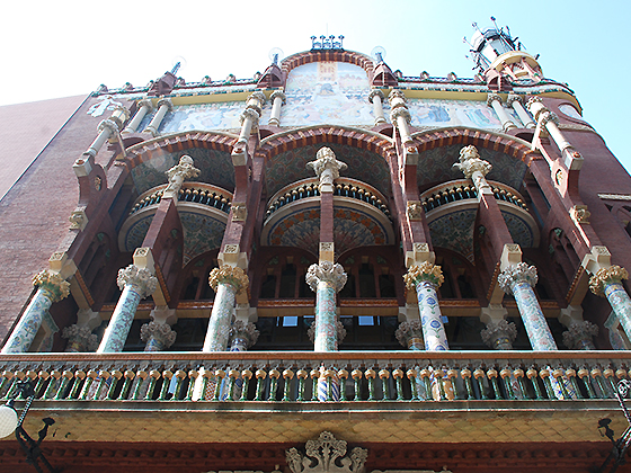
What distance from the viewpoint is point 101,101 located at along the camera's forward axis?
20.0 meters

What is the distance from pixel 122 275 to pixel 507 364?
7.52 metres

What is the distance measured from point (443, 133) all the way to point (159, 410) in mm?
11761

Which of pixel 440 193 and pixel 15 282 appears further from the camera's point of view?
pixel 440 193

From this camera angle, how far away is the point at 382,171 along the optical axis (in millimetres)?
16403

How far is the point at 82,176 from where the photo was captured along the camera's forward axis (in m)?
13.5

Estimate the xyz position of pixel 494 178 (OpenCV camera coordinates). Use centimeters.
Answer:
(512, -166, 1645)

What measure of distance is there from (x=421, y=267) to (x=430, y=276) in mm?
247

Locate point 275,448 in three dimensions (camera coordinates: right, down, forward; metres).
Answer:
(-0.52, 2.78, 7.57)

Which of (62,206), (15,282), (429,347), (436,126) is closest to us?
(429,347)

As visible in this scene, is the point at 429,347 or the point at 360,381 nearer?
the point at 360,381

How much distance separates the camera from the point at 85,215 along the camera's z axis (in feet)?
43.3

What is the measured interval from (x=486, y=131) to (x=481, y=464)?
1082cm

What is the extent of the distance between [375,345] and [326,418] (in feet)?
19.8

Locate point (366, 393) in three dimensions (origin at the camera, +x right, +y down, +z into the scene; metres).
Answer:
(1.07, 3.27, 11.98)

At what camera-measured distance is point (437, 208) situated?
14.5 metres

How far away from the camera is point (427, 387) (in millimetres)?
7870

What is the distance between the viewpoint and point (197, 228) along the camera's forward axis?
14914mm

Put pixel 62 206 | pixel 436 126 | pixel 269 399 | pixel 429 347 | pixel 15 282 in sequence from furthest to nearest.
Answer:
pixel 436 126
pixel 62 206
pixel 15 282
pixel 429 347
pixel 269 399

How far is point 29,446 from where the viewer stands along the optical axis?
7389mm

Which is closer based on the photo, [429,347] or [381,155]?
[429,347]

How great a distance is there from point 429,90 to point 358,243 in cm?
740

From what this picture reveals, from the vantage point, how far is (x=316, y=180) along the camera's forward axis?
14.9 meters
